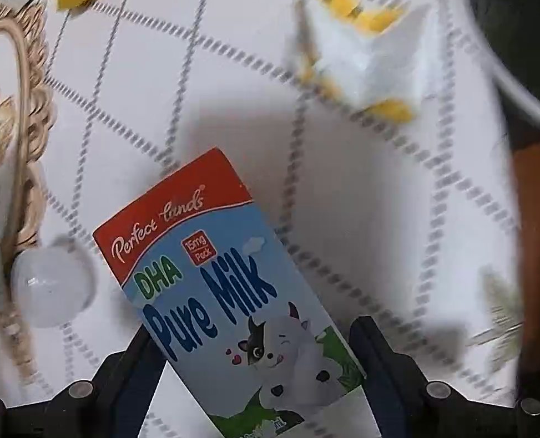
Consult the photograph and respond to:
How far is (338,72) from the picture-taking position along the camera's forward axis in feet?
0.413

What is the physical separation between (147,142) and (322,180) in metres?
0.083

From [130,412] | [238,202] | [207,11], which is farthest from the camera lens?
[207,11]

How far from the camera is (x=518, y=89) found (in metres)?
0.105

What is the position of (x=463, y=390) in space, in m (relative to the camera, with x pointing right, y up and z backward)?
(0.077, -0.067, -0.107)

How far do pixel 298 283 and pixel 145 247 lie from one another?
0.045 meters

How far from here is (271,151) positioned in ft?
0.437

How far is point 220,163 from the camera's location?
98 millimetres

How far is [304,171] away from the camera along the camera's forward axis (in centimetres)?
12.9

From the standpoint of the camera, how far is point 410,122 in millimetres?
118

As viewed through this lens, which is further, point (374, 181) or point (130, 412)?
point (374, 181)

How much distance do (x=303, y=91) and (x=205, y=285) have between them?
85 mm

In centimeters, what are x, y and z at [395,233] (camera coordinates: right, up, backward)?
(4.6, -0.5, -11.8)

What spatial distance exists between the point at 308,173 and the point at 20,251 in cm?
18.9

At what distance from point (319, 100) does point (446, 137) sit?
0.051 m

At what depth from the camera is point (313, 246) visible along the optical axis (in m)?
0.127

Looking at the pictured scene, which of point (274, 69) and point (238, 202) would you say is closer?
point (238, 202)

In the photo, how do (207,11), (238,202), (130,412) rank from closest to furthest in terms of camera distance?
(130,412) → (238,202) → (207,11)

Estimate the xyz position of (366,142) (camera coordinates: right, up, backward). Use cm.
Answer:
(3.6, 2.9, -12.3)

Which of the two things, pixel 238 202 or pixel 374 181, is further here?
pixel 374 181

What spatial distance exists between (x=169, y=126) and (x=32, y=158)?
11.0 cm

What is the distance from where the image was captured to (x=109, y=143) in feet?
0.518

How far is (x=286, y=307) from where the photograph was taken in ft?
0.302
